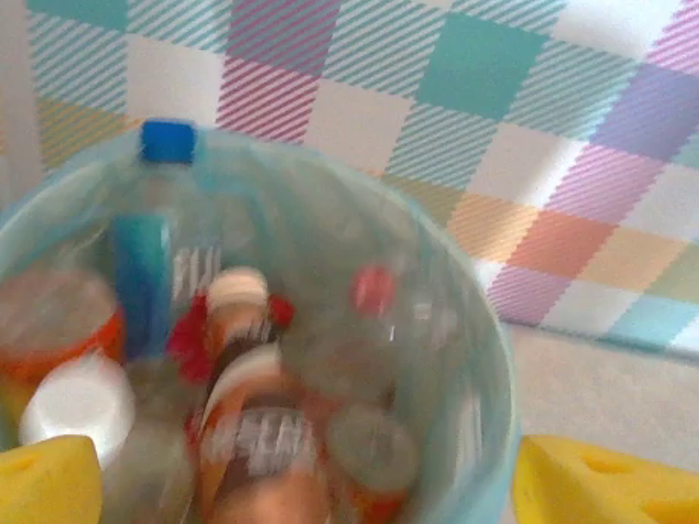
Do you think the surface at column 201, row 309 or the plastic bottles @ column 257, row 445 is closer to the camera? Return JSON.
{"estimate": "plastic bottles @ column 257, row 445"}
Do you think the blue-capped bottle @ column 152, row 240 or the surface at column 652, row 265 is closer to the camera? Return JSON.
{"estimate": "blue-capped bottle @ column 152, row 240"}
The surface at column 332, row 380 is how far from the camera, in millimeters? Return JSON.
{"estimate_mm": 377}
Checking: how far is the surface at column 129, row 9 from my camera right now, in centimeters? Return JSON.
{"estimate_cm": 48.6}
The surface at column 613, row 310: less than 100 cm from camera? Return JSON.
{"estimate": true}
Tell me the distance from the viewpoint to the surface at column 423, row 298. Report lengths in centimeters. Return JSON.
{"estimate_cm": 35.3}
